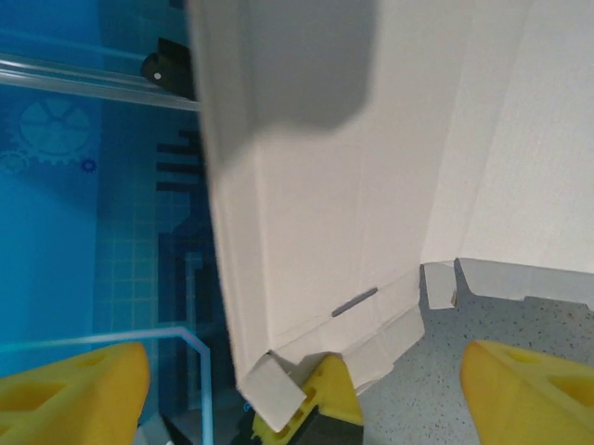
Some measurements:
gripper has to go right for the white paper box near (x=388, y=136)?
yes
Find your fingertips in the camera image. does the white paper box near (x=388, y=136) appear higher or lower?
higher
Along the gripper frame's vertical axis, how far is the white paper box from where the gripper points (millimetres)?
up 32 millimeters
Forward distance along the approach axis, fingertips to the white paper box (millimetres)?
115 millimeters
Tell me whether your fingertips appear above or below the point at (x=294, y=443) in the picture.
above
